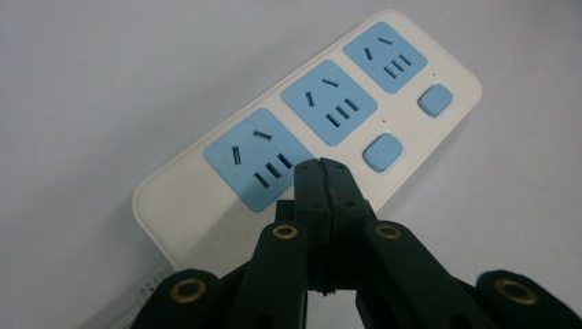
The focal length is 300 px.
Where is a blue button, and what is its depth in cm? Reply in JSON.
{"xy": [382, 152], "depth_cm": 13.1}
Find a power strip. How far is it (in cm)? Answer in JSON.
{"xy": [364, 110], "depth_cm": 13.8}
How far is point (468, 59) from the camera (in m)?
0.20
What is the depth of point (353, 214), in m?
0.08
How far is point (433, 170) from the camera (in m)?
0.17
